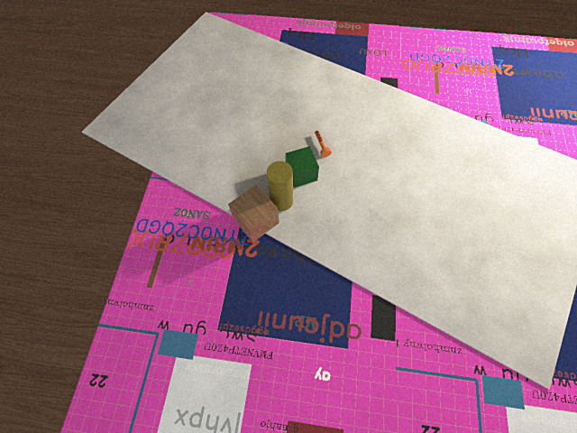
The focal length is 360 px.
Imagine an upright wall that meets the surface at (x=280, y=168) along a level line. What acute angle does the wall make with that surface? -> 90 degrees
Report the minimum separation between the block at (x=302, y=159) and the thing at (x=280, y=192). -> 1.0cm
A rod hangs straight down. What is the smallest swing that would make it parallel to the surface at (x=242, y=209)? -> 90 degrees
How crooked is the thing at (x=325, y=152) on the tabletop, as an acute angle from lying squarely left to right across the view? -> 72 degrees
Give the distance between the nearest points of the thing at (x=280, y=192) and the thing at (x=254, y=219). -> 0.7cm
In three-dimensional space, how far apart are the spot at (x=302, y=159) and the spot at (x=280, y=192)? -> 6.4cm
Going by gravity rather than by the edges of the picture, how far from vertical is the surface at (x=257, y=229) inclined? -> 1 degree
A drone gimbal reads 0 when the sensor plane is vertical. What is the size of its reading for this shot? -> 64 degrees
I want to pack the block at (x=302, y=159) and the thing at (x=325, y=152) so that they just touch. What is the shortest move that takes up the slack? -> 1.7cm
